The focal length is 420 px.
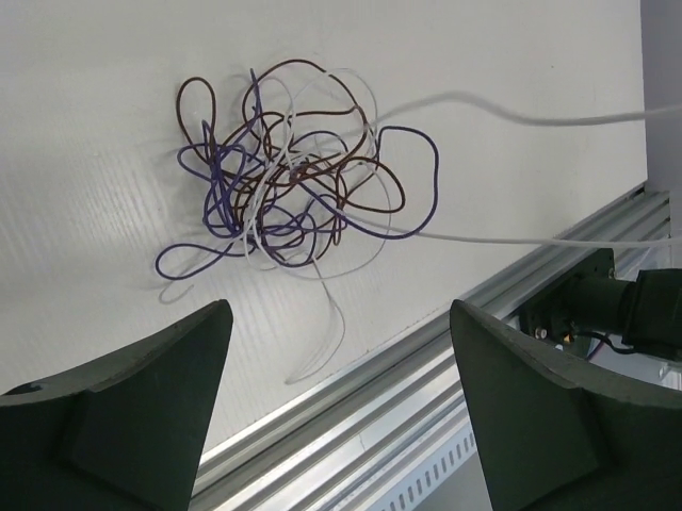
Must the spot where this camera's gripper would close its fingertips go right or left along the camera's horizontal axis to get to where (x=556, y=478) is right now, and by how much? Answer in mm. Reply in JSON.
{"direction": "right", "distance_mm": 43}

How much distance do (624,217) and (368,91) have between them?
469 millimetres

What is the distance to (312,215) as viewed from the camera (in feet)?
0.973

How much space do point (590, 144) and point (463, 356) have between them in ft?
1.595

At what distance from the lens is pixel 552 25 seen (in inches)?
16.88

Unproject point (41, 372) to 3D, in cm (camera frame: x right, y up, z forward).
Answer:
(-15.0, -5.5, 22.0)

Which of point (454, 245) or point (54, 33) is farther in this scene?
point (454, 245)

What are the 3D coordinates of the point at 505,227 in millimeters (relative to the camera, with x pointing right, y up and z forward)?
(180, 40, 417)

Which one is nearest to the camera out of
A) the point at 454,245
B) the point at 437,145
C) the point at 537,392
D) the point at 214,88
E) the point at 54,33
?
the point at 537,392

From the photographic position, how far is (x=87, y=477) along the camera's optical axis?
2.73 inches

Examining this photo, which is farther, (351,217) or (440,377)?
(440,377)

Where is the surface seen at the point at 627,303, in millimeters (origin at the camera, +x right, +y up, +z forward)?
(310, -38, 418)

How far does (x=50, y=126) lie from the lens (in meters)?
0.212

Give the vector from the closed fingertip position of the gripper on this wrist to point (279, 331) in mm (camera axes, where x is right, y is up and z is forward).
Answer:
(-33, -29, 143)

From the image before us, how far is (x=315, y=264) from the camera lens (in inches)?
11.92

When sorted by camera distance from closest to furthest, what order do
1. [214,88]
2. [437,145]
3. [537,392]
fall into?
[537,392], [214,88], [437,145]

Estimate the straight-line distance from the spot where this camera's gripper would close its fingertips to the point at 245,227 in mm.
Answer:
139

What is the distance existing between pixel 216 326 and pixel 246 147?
6.47 inches

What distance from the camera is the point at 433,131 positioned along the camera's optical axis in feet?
1.149

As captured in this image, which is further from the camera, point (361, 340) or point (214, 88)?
point (361, 340)

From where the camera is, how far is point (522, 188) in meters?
0.426

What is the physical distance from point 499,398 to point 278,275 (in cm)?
20.3

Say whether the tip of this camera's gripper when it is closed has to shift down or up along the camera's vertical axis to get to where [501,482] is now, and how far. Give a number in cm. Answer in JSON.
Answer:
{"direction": "down", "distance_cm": 3.6}

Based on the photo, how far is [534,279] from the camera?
453mm

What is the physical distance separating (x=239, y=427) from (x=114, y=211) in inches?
6.33

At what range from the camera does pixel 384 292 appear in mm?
340

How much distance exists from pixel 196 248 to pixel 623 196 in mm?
586
